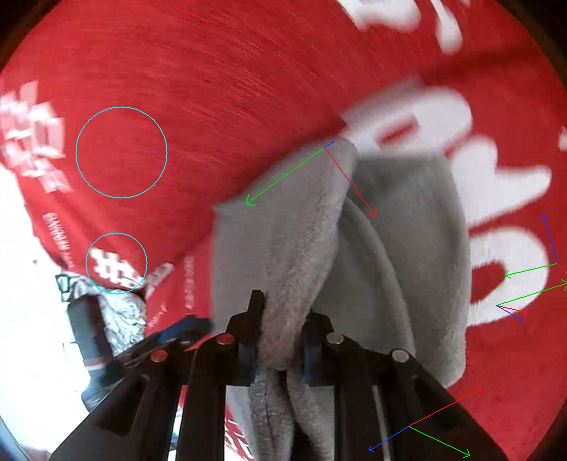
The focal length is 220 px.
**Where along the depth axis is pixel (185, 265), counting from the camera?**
Close to 46.4 cm.

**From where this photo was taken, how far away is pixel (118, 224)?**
About 31.1 cm.

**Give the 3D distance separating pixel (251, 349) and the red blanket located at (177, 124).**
About 18.9 cm apart.

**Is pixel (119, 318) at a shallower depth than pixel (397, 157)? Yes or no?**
no

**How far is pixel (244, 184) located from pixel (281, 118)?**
My estimate is 11.1 cm.

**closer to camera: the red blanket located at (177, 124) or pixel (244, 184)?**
Closer: the red blanket located at (177, 124)

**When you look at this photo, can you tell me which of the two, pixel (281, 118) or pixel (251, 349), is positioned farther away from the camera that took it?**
Pixel (281, 118) is deeper.

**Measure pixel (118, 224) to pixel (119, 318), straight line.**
Estimated: 68.4 cm.

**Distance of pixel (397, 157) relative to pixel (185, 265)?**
I'd say 45.7 cm.

